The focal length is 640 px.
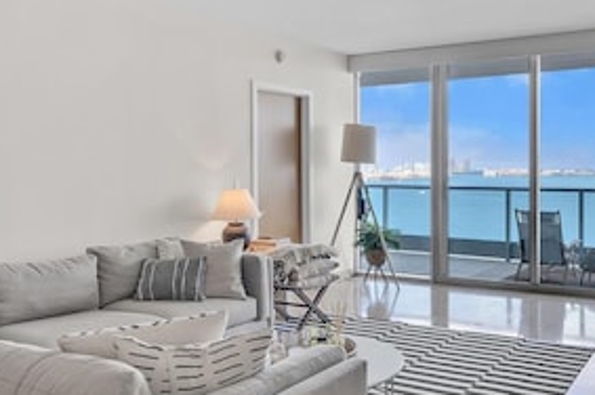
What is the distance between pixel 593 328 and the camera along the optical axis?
185 inches

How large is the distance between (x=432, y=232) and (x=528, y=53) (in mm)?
2107

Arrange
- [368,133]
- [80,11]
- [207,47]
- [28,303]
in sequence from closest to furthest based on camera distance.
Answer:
[28,303], [80,11], [207,47], [368,133]

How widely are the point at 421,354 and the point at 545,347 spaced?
855 millimetres

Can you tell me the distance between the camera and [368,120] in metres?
7.24

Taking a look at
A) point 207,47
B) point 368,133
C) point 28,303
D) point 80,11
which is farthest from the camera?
point 368,133

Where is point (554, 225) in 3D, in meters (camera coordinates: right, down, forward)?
(2.51, 0.27, 6.06)

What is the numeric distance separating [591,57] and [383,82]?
2249 mm

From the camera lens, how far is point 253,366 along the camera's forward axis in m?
1.87

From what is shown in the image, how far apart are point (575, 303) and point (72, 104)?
4403mm

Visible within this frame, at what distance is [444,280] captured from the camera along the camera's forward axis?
669 centimetres

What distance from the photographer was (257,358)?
1886 millimetres

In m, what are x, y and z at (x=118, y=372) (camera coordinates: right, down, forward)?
(-0.41, 0.41, 1.59)

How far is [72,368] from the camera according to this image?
1655 mm

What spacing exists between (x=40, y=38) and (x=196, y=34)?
4.50ft

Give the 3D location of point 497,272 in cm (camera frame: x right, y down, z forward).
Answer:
(208, 76, 651)

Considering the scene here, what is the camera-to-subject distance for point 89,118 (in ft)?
14.6

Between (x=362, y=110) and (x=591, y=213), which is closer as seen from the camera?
(x=591, y=213)

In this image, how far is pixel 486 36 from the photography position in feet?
19.6

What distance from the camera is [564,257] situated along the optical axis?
6.04m

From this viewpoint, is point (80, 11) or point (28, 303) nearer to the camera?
point (28, 303)

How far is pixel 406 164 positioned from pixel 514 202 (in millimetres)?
1249

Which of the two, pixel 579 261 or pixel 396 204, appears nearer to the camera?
pixel 579 261
